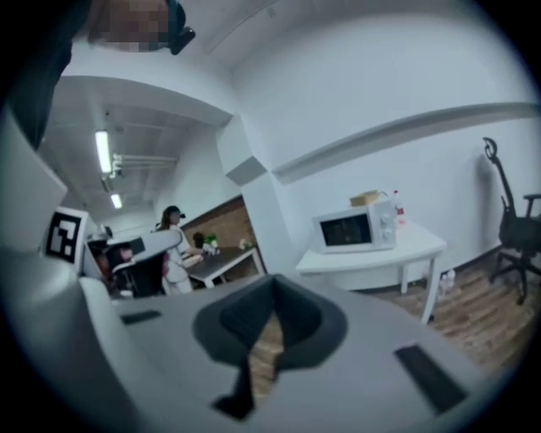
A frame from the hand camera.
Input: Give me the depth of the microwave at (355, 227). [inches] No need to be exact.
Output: 23 in
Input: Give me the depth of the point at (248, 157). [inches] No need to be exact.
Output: 41 in
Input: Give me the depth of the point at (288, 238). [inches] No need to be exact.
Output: 46 in
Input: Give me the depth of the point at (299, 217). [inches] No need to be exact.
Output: 50 in
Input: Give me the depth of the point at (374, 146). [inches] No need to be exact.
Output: 32 in
